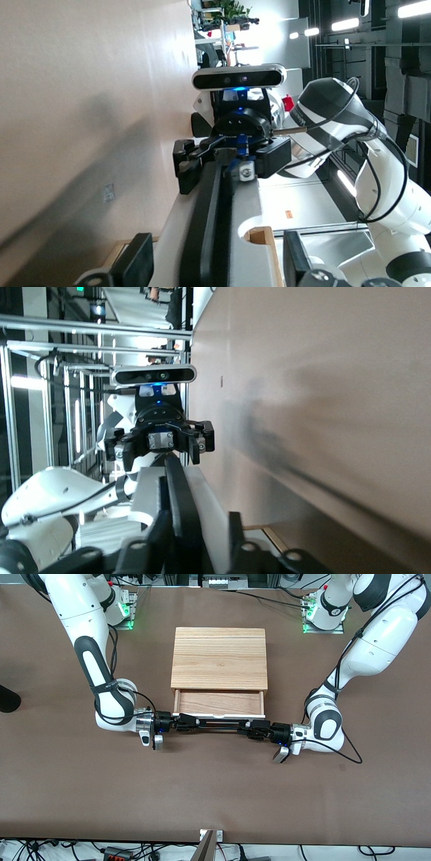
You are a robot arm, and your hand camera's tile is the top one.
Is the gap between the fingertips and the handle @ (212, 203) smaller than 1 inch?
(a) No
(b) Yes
(a) No

